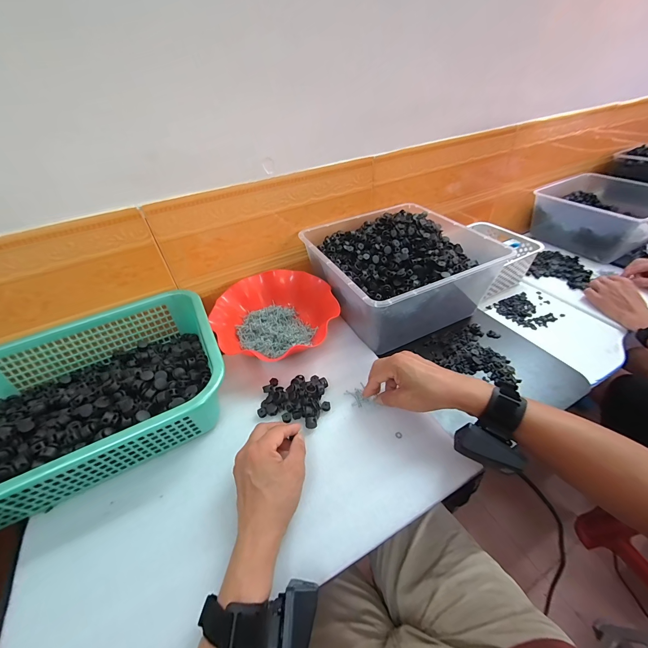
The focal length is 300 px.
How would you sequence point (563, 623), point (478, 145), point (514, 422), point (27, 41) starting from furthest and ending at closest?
1. point (563, 623)
2. point (478, 145)
3. point (27, 41)
4. point (514, 422)

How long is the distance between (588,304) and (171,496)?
0.986 metres

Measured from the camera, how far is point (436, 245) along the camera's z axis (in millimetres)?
599

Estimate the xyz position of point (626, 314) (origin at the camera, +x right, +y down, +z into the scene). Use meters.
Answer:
(0.715, -0.023, 0.705)

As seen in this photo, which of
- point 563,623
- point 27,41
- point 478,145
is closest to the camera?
point 27,41

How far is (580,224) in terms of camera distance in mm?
905

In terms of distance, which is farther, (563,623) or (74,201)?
(563,623)

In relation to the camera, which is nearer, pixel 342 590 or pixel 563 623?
pixel 342 590

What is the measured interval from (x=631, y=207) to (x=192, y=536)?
5.401 ft

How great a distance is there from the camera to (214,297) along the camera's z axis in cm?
63.2

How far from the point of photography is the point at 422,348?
21.53 inches

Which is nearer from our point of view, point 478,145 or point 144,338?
point 144,338

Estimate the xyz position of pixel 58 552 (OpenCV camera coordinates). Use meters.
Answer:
(-0.299, 0.258, 0.336)

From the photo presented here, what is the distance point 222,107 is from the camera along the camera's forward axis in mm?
494

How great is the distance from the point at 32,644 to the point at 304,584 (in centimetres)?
27.0

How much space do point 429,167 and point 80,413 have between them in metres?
0.818

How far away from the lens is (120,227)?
482 millimetres

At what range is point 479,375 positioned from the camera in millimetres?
503

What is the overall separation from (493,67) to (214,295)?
1266mm

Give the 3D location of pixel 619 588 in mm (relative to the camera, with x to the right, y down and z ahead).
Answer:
(821, 735, 830)

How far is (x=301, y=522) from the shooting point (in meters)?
0.349

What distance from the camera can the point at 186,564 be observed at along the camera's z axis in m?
0.335

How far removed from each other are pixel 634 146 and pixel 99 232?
184.4cm
